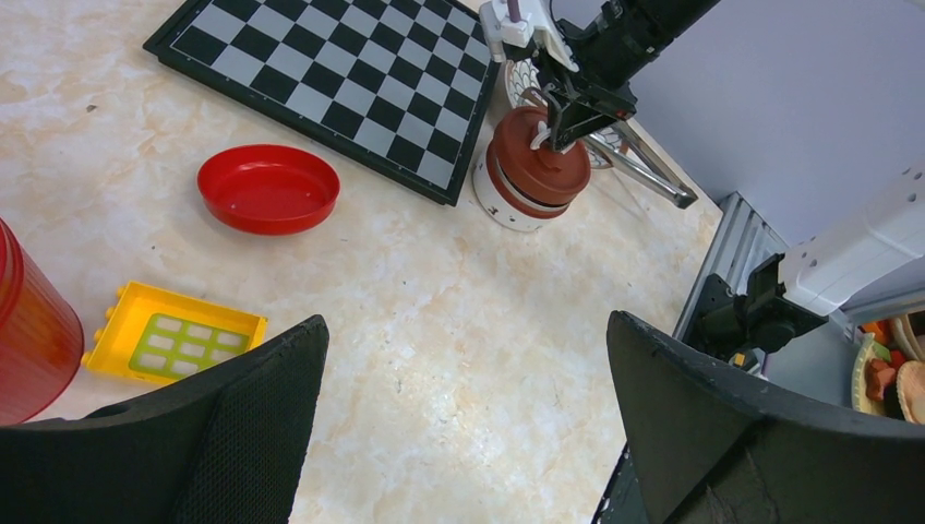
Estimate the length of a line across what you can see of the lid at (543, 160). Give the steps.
Real span ≈ 11.1 cm
Edge pixels: (501, 121), (578, 192)
Span in the image = √((578 - 501)² + (192 - 121)²) = 105 px
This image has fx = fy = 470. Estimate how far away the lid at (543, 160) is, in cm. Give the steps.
Depth = focal length · real span / span in the image = 470 · 11.1 / 105 = 49.7 cm
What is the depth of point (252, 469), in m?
0.095
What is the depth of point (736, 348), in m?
0.581
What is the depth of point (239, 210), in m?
0.399
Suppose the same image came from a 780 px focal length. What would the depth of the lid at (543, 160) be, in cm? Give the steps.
Depth = focal length · real span / span in the image = 780 · 11.1 / 105 = 82.5 cm
